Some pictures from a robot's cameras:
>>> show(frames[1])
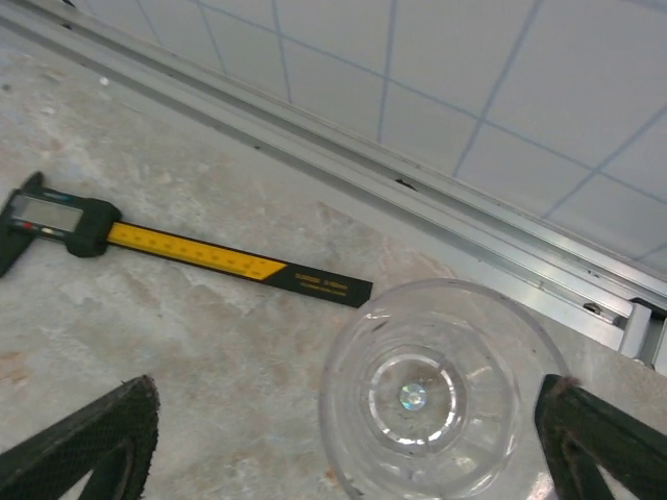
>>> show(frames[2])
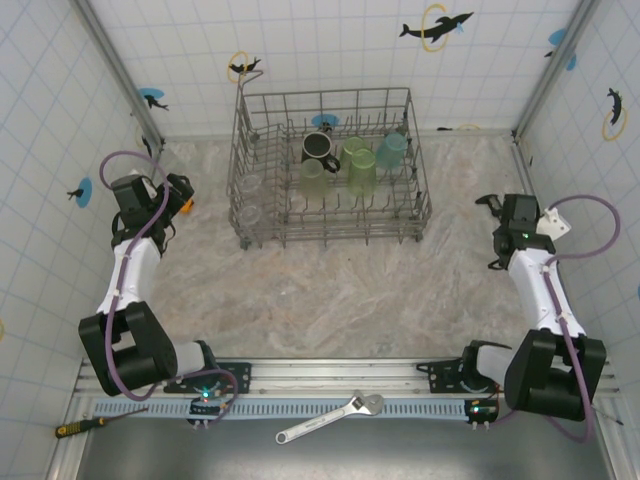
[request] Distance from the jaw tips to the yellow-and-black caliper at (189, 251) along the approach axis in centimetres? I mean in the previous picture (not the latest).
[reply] 14.3 centimeters.
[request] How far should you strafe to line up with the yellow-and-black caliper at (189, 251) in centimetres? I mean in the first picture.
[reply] 9.1 centimeters left.
